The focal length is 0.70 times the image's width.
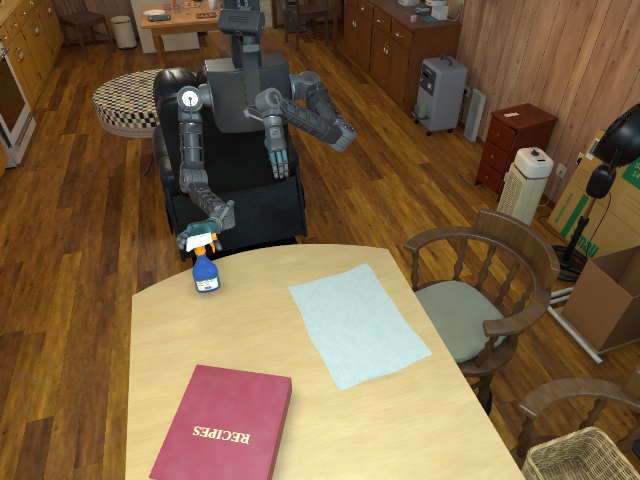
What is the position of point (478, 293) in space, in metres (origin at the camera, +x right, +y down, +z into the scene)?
(0.624, 0.211, 1.797)

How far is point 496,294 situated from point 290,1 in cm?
567.8

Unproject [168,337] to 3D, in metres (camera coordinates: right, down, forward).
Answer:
(-0.462, 0.297, 1.392)

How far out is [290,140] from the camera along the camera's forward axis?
2.868 meters

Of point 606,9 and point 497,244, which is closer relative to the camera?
point 497,244

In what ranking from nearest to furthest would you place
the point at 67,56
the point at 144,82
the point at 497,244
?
the point at 497,244 < the point at 144,82 < the point at 67,56

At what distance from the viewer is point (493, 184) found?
134.75 inches

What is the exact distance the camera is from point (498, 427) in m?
2.117

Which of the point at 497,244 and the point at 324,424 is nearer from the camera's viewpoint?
the point at 324,424

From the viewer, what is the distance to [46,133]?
4349 mm

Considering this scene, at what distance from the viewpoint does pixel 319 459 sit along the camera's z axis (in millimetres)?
1111

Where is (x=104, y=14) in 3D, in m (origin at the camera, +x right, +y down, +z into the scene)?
(-2.901, -3.036, 6.144)

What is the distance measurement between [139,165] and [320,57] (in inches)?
120.47

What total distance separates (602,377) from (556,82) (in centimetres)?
197.1

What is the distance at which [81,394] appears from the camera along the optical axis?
225.8 centimetres

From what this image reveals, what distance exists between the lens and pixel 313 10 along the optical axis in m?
5.926

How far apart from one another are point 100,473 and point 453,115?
374.6 cm

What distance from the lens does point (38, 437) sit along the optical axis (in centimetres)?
209.3

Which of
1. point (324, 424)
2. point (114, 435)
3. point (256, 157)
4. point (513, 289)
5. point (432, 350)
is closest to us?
point (324, 424)

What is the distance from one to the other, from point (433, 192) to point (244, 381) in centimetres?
270.7

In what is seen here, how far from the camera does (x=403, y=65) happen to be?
14.107 ft

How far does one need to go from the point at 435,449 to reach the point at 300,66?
17.333 feet

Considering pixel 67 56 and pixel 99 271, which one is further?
pixel 67 56
